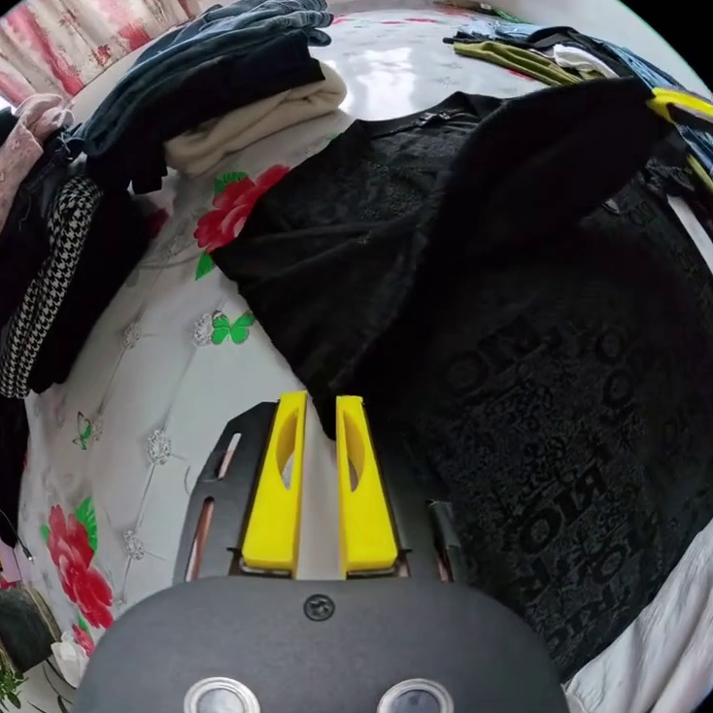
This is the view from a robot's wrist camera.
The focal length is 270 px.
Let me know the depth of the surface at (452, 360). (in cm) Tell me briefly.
Roughly 18.5 cm from the viewpoint.

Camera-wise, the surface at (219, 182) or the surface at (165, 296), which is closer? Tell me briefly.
The surface at (165, 296) is nearer the lens.

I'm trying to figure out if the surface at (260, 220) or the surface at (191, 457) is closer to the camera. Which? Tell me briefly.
The surface at (191, 457) is in front.

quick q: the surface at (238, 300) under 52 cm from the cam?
Yes

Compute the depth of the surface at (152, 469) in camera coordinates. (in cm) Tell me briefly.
Roughly 19.6 cm.

